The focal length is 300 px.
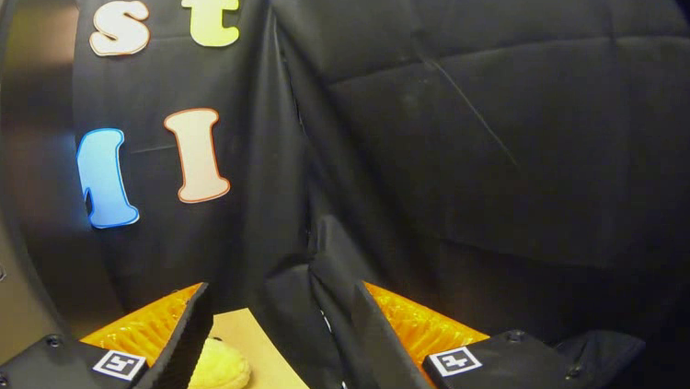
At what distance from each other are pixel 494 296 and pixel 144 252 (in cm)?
85.3

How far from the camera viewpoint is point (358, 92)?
1.953 ft

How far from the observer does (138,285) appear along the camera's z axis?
664 millimetres

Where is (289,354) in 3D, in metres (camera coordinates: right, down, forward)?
(-0.175, 0.719, 0.990)

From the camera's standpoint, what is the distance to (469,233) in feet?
1.546

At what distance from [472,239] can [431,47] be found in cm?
36.2

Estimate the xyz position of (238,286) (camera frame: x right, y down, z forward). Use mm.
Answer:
(-350, 371, 932)

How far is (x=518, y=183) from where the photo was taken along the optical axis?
14.49 inches

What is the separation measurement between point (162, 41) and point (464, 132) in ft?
2.706

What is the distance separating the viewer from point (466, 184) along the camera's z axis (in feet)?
1.472

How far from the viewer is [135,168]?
63.2 cm

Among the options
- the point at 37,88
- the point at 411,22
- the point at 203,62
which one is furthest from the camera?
the point at 203,62

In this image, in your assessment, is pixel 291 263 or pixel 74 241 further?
pixel 291 263

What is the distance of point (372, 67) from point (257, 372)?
2.567 ft

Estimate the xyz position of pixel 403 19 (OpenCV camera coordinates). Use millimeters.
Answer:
(123, -340, 432)

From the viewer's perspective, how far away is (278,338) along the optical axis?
98.5 cm

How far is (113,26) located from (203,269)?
0.887 metres

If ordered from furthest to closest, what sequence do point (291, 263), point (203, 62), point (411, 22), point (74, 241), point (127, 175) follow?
point (291, 263) > point (203, 62) > point (127, 175) > point (411, 22) > point (74, 241)

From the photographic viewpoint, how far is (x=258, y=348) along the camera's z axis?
621mm

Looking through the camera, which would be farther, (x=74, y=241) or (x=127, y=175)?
(x=127, y=175)

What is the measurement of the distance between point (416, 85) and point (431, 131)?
0.093 meters

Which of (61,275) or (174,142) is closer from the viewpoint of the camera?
(61,275)

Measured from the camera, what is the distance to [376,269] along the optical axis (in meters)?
0.799
